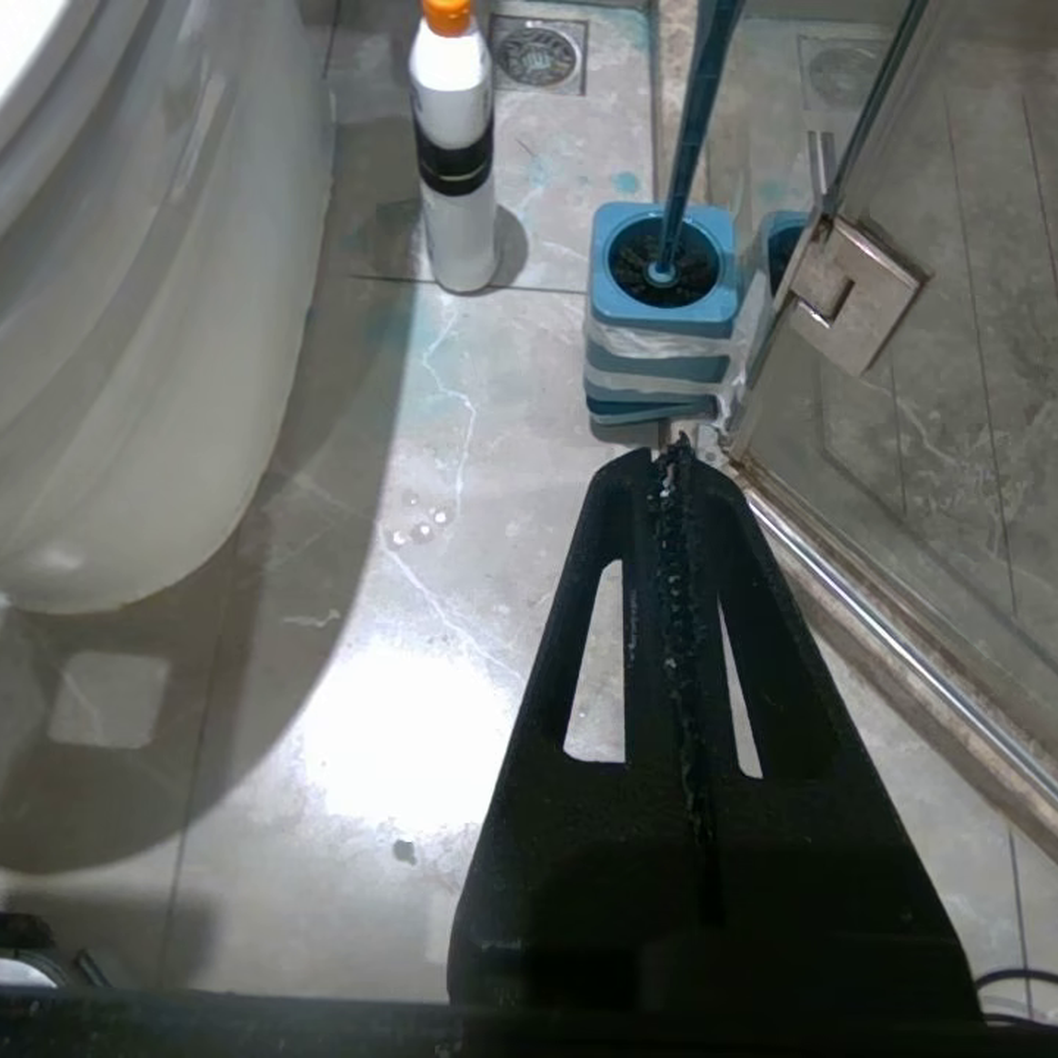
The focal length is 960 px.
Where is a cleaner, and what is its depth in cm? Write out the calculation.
Pixel: (453, 149)
Edge pixels: (416, 148), (493, 144)
Size in pixels = √((493 − 416)² + (148 − 144)²) = 77 px
True size ≈ 5.6 cm
Depth = focal length × true size ÷ size in pixels = 960 × 5.6 ÷ 77 = 69.8 cm
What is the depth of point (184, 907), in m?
0.640
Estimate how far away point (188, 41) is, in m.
0.377
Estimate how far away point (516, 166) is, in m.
0.889
